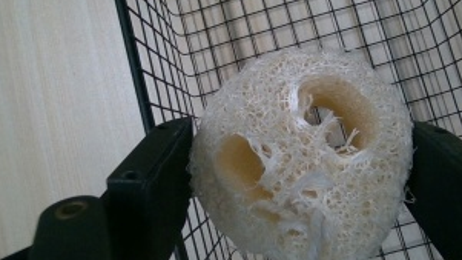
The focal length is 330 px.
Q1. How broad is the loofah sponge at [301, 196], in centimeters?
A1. About 5.5 centimeters

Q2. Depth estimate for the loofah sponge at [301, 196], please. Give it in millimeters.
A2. About 79 millimeters

